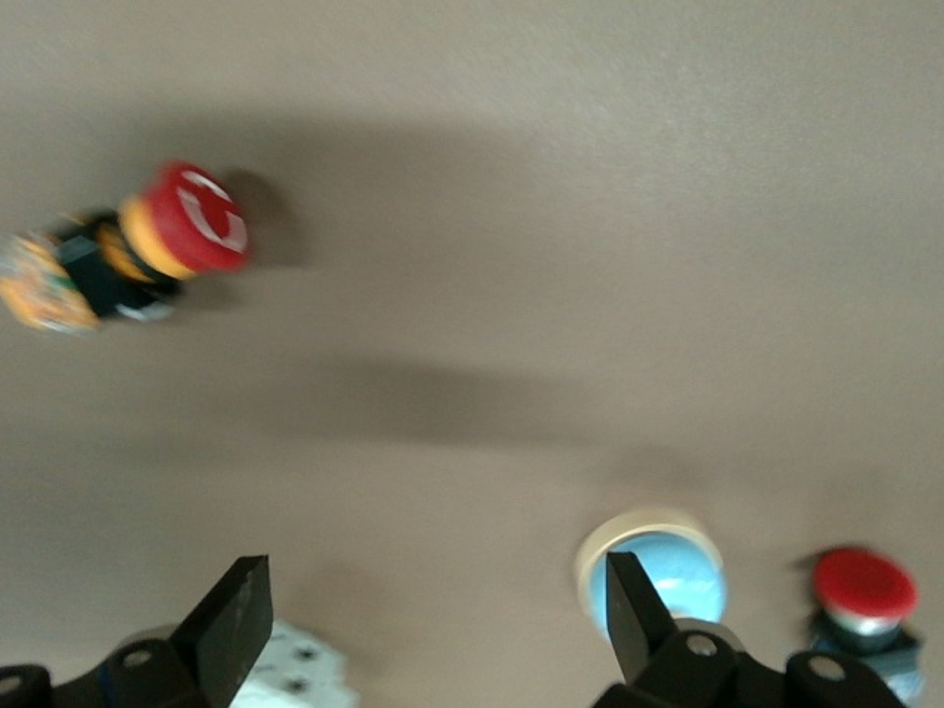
what correction lines the end effector up with the red push button located at (862, 592)? horizontal and vertical
=> right 18.2 centimetres and down 5.4 centimetres
How far does the hand need to go straight ahead to be even with the red push button located at (862, 592)?
=> 7.8 centimetres
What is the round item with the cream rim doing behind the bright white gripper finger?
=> The gripper finger is black, not white.
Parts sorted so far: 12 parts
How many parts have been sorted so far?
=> So far, 12 parts have been sorted.
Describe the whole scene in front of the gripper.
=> Several objects are spread over a plain greyish-beige surface, with two black gripper fingers reaching in from the bottom edge. A device with a red cap and a yellow band lies at the upper left, while a cream-rimmed round item with a blue center and another red-topped device are at the lower right. Part of a white object with dark holes shows near the left finger.
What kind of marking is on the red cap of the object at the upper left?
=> White curved markings
